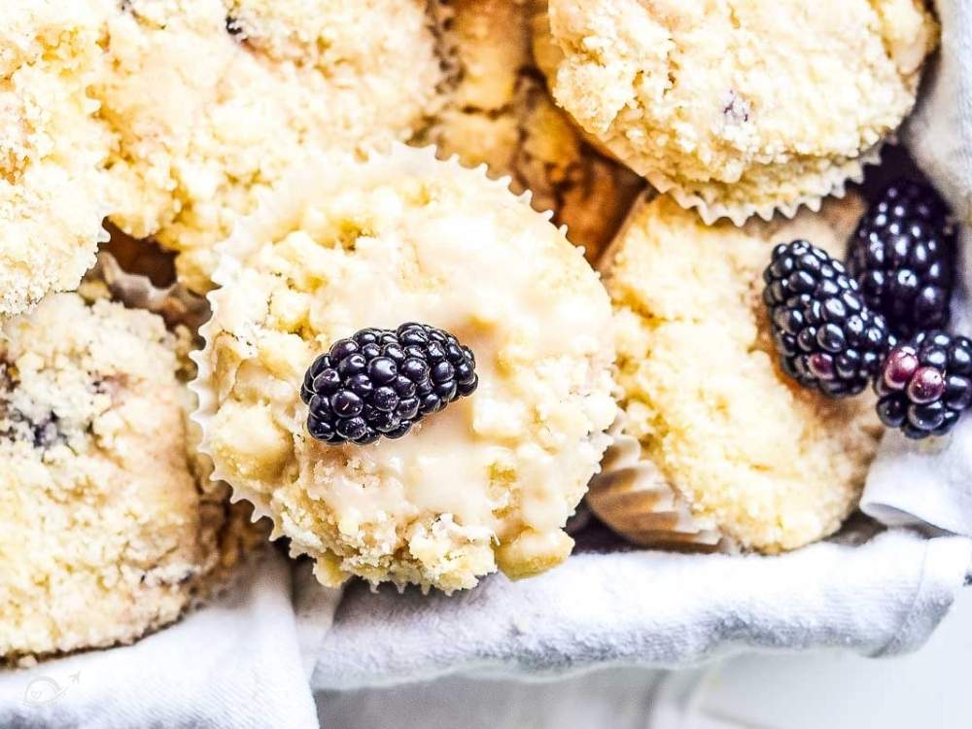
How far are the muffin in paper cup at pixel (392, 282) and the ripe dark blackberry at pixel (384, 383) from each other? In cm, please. Roughly 2.7 cm.
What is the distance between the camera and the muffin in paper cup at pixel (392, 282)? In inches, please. Roughly 10.2 in from the viewpoint.
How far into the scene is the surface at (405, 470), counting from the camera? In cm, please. Maybe 25.5 cm.
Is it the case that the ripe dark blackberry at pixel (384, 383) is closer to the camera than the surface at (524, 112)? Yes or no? yes
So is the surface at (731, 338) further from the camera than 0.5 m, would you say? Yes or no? no
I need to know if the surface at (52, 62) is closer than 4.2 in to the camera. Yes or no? no
